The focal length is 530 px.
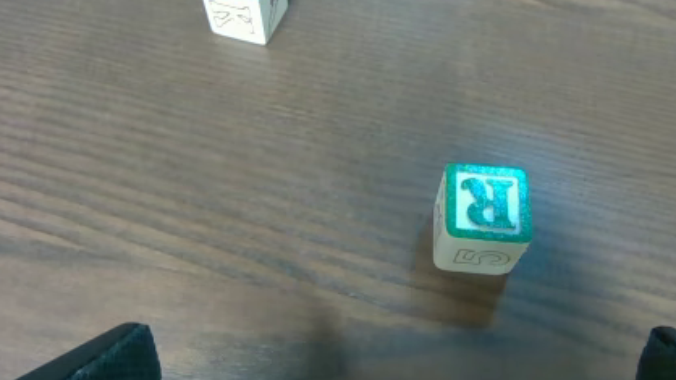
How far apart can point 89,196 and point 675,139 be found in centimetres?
25.6

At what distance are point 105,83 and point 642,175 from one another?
0.806ft

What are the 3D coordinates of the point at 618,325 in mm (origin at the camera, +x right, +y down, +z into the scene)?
(105, 51, 188)

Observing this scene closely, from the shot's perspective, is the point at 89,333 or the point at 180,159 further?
the point at 180,159

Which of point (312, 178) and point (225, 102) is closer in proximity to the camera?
point (312, 178)

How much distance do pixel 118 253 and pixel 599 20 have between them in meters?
0.26

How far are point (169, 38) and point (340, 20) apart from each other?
84 millimetres

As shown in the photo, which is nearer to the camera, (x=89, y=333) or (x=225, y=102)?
(x=89, y=333)

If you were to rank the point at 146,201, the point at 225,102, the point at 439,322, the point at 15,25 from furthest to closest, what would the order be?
the point at 15,25, the point at 225,102, the point at 146,201, the point at 439,322

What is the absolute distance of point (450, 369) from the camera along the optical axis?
0.602 ft

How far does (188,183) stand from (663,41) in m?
0.25

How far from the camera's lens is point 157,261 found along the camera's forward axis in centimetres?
20.7

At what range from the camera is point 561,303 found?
193 mm

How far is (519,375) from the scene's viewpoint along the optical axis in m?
0.18

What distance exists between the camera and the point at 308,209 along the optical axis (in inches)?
8.48

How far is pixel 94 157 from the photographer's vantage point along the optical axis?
230 mm

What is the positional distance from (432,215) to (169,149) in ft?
0.38

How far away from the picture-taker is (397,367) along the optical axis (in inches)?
7.27

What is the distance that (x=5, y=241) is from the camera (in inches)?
8.37

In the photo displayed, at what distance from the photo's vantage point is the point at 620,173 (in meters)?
0.22

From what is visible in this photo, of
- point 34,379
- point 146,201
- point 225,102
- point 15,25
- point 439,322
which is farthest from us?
point 15,25

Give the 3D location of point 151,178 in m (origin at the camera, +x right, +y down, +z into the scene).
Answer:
(-0.076, -0.005, 0.224)

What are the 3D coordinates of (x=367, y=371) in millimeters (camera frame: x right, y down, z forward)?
(11, 63, 185)
